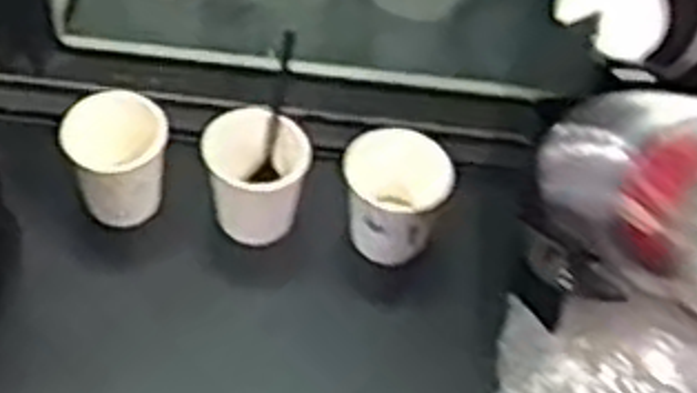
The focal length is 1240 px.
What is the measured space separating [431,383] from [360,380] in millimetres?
48

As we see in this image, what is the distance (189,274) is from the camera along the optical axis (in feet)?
2.885

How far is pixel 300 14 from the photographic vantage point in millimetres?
957

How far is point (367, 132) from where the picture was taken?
0.922 meters

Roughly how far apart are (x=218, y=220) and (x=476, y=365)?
212 mm

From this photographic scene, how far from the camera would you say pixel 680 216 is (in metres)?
0.528

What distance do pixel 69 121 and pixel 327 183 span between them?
0.192 m

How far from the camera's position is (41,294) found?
0.861 m

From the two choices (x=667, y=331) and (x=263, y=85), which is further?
(x=263, y=85)

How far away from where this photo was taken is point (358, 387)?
83.8 cm

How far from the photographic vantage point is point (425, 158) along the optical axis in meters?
0.866

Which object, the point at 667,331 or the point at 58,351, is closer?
the point at 667,331

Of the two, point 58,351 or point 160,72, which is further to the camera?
point 160,72

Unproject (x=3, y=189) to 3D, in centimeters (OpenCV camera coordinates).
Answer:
(-25.3, -0.5, 89.7)

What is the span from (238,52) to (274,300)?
21.2cm

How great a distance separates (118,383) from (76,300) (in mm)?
71

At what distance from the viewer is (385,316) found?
861 millimetres

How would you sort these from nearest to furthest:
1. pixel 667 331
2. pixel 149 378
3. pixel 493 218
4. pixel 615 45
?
pixel 667 331 → pixel 615 45 → pixel 149 378 → pixel 493 218

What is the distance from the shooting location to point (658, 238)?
54.0 centimetres

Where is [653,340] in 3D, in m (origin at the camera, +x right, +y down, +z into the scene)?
(0.139, 0.066, 0.573)

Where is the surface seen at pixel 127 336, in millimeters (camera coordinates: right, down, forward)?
(-152, 96, 848)

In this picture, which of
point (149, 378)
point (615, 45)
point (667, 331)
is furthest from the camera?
point (149, 378)

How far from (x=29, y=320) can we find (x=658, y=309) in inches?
18.06
